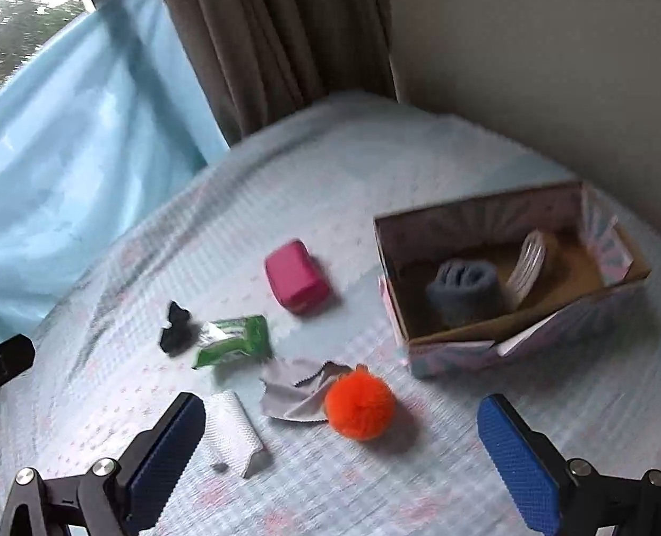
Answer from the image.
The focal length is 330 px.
> The checked blue bedspread at column 338, row 526 is how far from the camera? Use a full sentence.
The checked blue bedspread at column 338, row 526 has a depth from the camera of 10.2 inches.
> Can you estimate how far the checked blue bedspread at column 338, row 526 is from the fluffy orange pom-pom at column 359, row 405? Use a full sentence.
The Euclidean distance from the fluffy orange pom-pom at column 359, row 405 to the checked blue bedspread at column 338, row 526 measures 5.5 inches.
> the depth at the spot at pixel column 228, row 296? Use a full sentence.
Measured from the camera, the spot at pixel column 228, row 296 is 19.5 inches away.
> Can you tell if the fluffy orange pom-pom at column 359, row 405 is closer to the camera than the rolled grey sock at column 465, row 282?
Yes.
> For this image, determine the depth of the crumpled grey cloth at column 293, row 388. Use a full sentence.
The distance from the camera to the crumpled grey cloth at column 293, row 388 comes out to 14.4 inches.
> How far back from the lens is the open pink cardboard box at column 449, row 354? Use a full sentence.
The open pink cardboard box at column 449, row 354 lies at roughly 11.0 inches from the camera.
> Tell me whether the spot at pixel column 567, row 323 is closer to the camera than the spot at pixel column 307, row 447.
Yes.
> Can you estimate how far the crumpled grey cloth at column 293, row 388 is from the open pink cardboard box at column 449, row 354? Use a full sentence.
The actual distance between the open pink cardboard box at column 449, row 354 and the crumpled grey cloth at column 293, row 388 is close to 7.4 inches.
